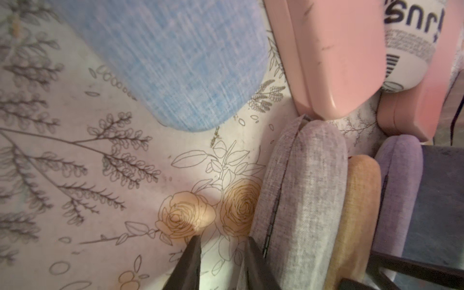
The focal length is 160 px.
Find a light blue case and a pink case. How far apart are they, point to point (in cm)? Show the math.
Light blue case: at (186, 50), depth ≈ 5.2 cm
Pink case: at (329, 34), depth ≈ 8.7 cm
Offset in the image plane ≈ 7.4 cm
Depth offset = 8.7 - 5.2 = 3.5 cm
Total distance = √(offset in the image plane² + depth offset²) = √(7.4² + 3.5²) = 8.2 cm
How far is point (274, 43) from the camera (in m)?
0.108
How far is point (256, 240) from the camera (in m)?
0.102
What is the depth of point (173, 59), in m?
0.052
